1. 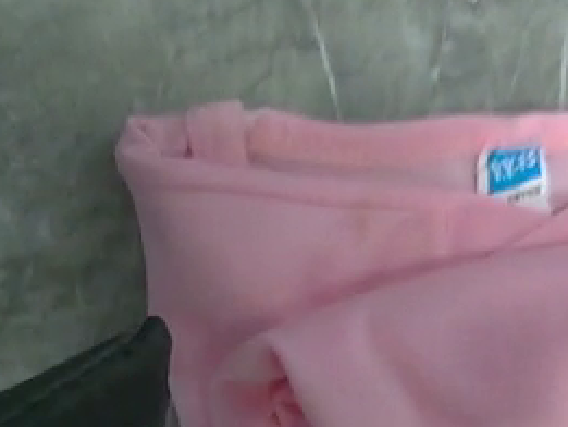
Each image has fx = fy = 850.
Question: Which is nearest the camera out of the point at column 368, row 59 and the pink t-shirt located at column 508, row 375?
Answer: The pink t-shirt located at column 508, row 375.

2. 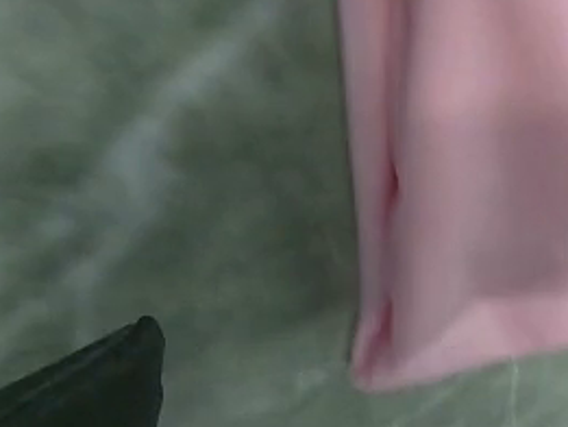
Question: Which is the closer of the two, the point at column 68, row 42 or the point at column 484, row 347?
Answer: The point at column 68, row 42.

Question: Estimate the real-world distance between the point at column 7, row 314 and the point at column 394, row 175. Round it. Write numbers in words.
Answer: Eight centimetres.

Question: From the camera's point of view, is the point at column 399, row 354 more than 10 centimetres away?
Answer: Yep.

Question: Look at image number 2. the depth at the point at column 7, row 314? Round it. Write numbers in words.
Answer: Seventeen centimetres.

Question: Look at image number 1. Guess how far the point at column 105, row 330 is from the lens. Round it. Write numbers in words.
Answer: Twenty-two centimetres.

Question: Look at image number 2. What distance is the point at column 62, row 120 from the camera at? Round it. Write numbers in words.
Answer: Sixteen centimetres.

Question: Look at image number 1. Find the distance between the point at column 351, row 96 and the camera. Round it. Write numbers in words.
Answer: Twenty-five centimetres.

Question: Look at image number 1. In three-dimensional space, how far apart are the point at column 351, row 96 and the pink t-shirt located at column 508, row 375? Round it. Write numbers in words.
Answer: Ten centimetres.

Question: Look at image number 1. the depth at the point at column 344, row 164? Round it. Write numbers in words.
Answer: Twenty-four centimetres.

